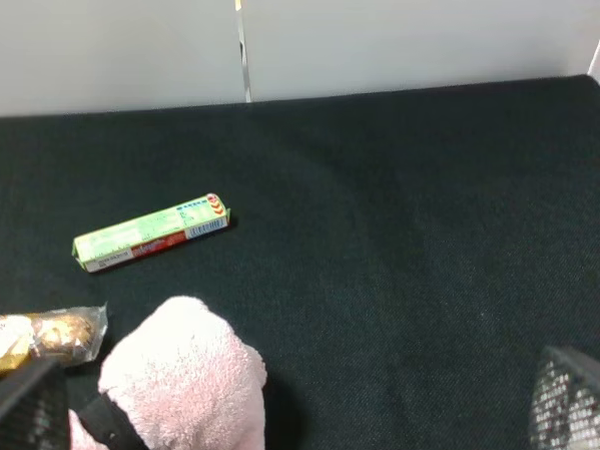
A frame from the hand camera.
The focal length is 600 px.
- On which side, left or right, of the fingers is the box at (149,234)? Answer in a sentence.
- I'd say left.
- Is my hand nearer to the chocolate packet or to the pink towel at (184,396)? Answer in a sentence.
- The pink towel — that one's closer.
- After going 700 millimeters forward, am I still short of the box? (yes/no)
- no
